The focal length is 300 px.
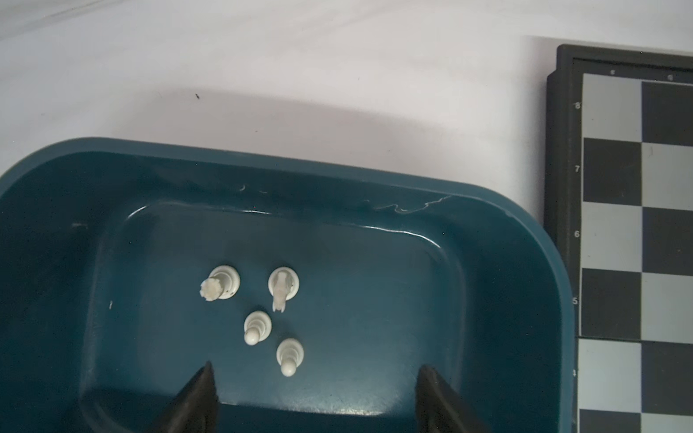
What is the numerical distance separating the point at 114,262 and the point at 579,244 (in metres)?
0.270

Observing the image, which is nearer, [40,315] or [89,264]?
[40,315]

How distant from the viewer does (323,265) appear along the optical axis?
18.2 centimetres

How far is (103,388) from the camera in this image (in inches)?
6.27

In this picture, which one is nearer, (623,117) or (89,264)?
(89,264)

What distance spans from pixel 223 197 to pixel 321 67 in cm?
9.9

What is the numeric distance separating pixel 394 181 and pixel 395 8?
137 millimetres

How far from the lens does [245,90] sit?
183mm

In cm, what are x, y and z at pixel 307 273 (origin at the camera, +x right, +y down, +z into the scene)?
(-2.4, 3.2, 18.1)

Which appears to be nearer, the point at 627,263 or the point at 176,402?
the point at 176,402

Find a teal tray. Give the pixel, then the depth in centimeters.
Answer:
(34,256), 12.4 centimeters

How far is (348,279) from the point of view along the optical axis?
7.23 inches

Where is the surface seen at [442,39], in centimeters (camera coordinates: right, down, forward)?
(6.1, -10.9, 20.2)

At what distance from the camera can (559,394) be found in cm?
13.0

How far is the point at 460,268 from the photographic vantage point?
189mm

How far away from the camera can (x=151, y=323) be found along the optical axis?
6.53 inches

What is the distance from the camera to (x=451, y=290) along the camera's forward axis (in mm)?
191

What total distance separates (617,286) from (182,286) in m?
0.251
